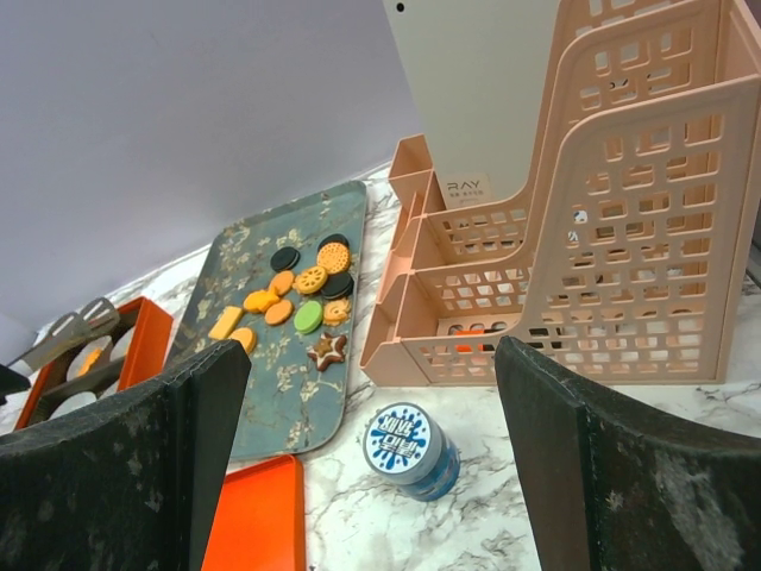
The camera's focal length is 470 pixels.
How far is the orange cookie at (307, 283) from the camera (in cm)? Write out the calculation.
Actual size ≈ 4.6 cm
Edges: (299, 292), (323, 267)
Apparent size = sqrt((323 - 299)^2 + (292 - 267)^2) = 35 px
Depth = focal length * actual size / apparent size = 470 * 4.6 / 35 = 61.8 cm
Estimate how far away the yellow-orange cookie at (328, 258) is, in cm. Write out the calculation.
Actual size ≈ 4.9 cm
Edges: (316, 258), (350, 258)
Apparent size = 350 - 316 = 34 px
Depth = focal length * actual size / apparent size = 470 * 4.9 / 34 = 67.7 cm
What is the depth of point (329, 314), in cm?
59.0
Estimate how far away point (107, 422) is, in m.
0.081
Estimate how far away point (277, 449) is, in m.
0.512
